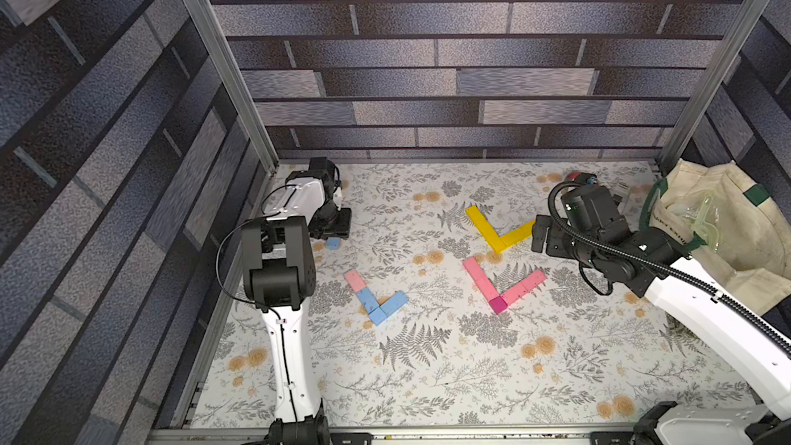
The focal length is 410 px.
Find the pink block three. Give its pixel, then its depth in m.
(486, 285), 0.972 m
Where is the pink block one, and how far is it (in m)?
(531, 281), 0.979 m
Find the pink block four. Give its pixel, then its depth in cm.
(354, 278), 98.6 cm
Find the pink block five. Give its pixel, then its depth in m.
(475, 271), 1.002 m
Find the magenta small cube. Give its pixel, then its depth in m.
(498, 304), 0.943 m
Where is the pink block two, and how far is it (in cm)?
(515, 293), 95.8 cm
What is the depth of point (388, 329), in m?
0.92
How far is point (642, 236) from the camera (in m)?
0.54
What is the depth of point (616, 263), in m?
0.53
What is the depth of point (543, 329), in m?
0.91
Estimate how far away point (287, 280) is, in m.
0.62
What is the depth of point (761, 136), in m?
0.90
